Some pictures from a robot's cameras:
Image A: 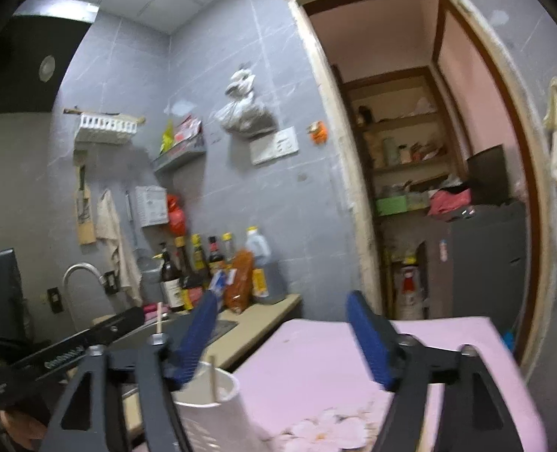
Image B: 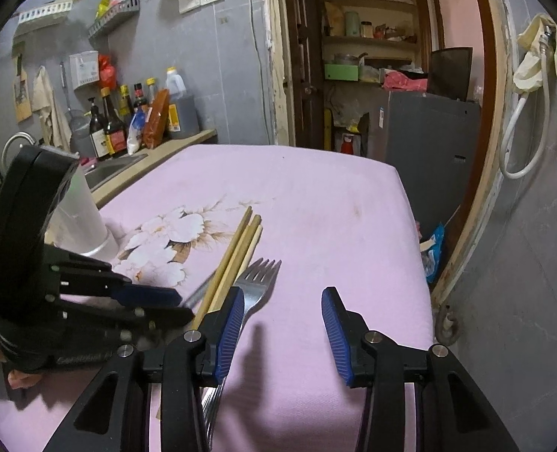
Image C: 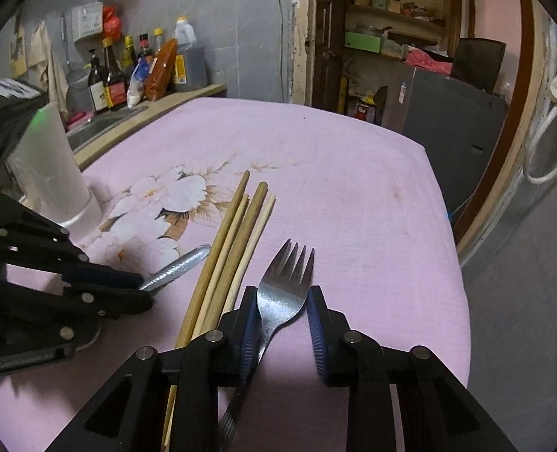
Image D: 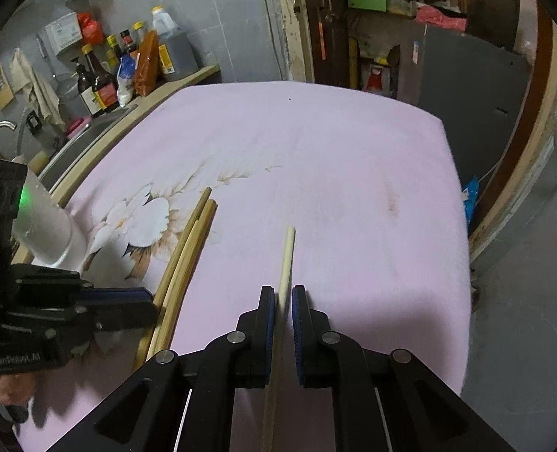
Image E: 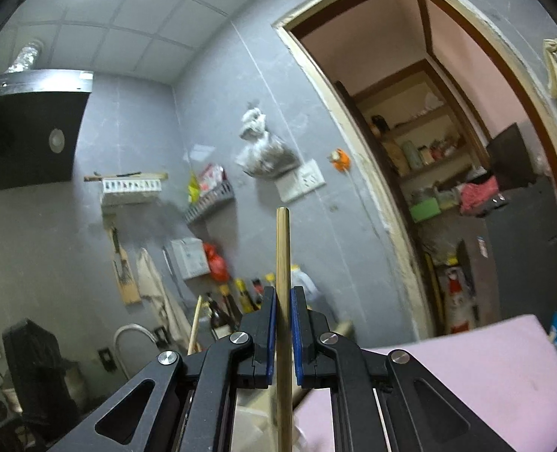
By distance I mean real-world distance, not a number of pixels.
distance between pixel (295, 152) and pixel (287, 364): 0.741 meters
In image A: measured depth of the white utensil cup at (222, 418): 0.139 meters
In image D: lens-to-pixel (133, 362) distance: 0.111 meters
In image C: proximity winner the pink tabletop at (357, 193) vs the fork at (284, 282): The fork
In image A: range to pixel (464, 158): 1.306 meters
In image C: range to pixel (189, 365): 0.060 meters
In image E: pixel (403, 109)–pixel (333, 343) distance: 2.136 meters
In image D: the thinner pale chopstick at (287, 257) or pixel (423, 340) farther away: The thinner pale chopstick at (287, 257)
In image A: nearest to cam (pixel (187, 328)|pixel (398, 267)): Pixel (187, 328)
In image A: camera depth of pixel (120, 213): 0.733 meters
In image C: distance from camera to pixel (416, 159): 0.263 meters
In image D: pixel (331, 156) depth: 0.190 meters
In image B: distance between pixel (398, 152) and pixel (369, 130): 0.459 meters
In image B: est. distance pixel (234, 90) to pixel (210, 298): 0.662 meters
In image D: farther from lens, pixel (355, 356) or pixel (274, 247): Pixel (274, 247)
